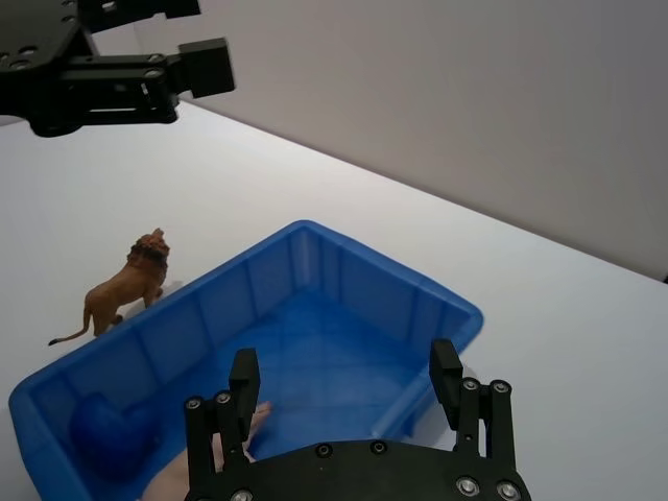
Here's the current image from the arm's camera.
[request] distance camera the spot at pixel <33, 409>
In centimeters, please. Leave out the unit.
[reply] 22.4
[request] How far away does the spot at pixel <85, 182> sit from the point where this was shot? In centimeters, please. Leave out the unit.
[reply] 56.0
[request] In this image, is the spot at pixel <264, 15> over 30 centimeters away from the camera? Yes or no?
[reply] Yes.
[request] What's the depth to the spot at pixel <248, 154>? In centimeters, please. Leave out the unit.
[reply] 62.3
